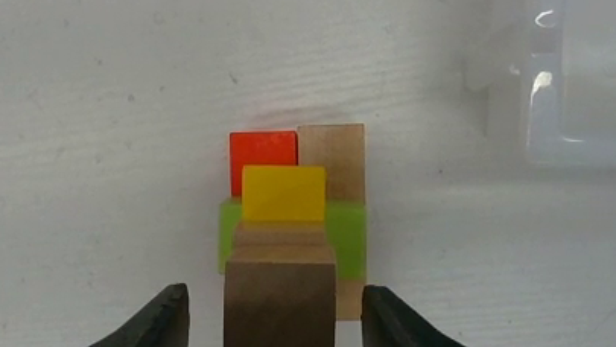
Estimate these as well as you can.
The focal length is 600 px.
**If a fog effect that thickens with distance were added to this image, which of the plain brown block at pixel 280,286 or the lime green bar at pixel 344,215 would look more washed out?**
the lime green bar

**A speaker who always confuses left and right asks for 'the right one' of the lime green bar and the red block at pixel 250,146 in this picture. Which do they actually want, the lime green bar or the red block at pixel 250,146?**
the red block

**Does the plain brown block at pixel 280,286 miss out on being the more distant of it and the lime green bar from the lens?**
yes

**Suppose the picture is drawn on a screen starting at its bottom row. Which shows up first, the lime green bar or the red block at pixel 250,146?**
the lime green bar

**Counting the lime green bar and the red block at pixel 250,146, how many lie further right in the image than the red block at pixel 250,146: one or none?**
one

